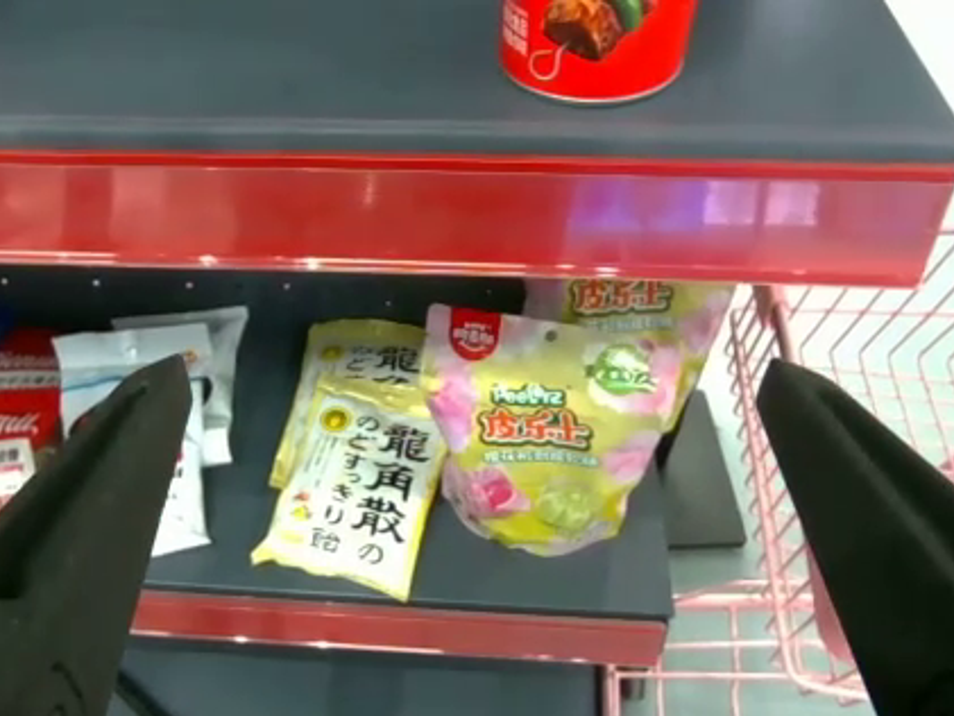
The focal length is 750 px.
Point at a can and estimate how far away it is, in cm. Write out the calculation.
Location: (590, 48)
Endpoints: (501, 52), (685, 52)
Apparent size = 685 - 501 = 184 px
Physical size ~ 6.1 cm
Depth = focal length * physical size / apparent size = 750 * 6.1 / 184 = 24.9 cm
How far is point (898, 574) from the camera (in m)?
0.09
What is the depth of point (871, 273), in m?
0.25
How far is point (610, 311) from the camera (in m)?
0.59
